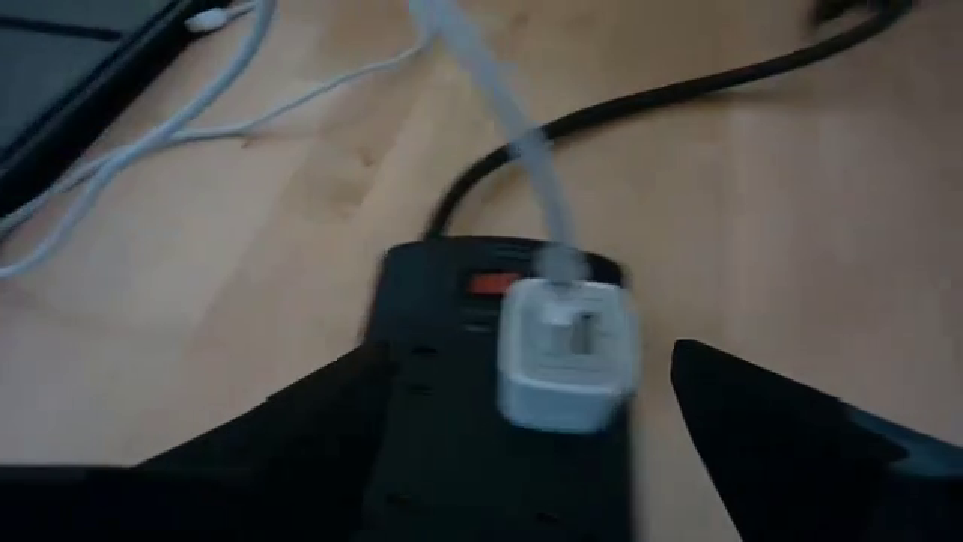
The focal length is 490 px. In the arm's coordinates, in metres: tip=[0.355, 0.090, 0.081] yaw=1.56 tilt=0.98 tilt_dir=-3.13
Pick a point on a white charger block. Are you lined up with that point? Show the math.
White charger block: pixel (569, 354)
Where the gripper would land if lowered vertically: (528, 380)
Error right in the picture ≈ 0.010 m
Error up in the picture ≈ 0.006 m
Picture right, in the arm's axes = (cos(yaw), sin(yaw)) = (cos(1.56), sin(1.56)) = (0.011, 1.000)
Picture up, in the arm's axes = (-sin(yaw), cos(yaw)) = (-1.000, 0.011)
Move = error right × picture right + error up × picture up = 0.010 × (0.011, 1.000) + 0.006 × (-1.000, 0.011) = (-0.006, 0.010) m
Goal = tip + move = (0.355, 0.090) + (-0.006, 0.010) = (0.349, 0.100) m
Distance to move = √((-0.006)² + 0.010²) = 0.012 m
Lined up (within 0.02 m)? 0.012 < 0.02, so yes
